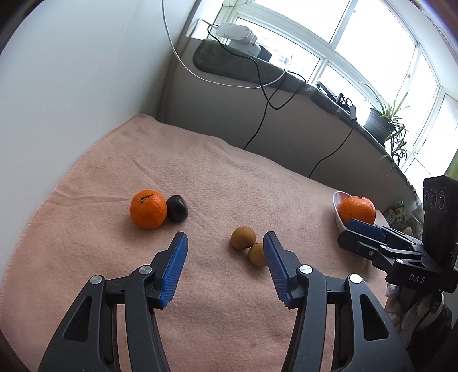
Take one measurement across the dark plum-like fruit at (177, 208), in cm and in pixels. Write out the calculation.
Physical span: about 2.8 cm
Edges: (176, 194), (178, 222)
Apparent span = sqrt((178 - 176)^2 + (222 - 194)^2) = 28 px
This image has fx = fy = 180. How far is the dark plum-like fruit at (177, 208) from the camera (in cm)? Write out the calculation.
Depth = focal length * physical span / apparent span = 180 * 2.8 / 28 = 18.0 cm
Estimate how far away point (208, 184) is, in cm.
23.0
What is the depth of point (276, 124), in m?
0.432
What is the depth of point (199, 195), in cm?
21.1
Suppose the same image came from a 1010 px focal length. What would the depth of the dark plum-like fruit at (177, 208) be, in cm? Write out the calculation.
Depth = focal length * physical span / apparent span = 1010 * 2.8 / 28 = 101.0 cm
